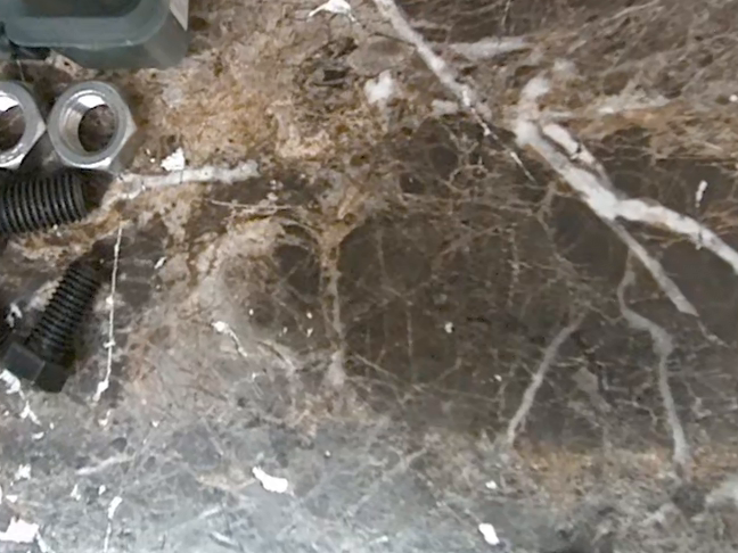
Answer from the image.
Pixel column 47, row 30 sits 16.5cm from the camera.
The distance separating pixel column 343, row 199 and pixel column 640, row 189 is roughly 7.8cm.
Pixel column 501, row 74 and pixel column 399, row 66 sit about 2.8cm from each other.
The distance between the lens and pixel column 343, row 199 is 21.3cm.
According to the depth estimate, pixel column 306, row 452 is 21.5cm from the camera.
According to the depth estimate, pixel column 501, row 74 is 21.3cm from the camera.
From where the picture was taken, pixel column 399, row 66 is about 21.3cm away.
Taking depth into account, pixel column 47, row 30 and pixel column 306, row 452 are 12.2cm apart.
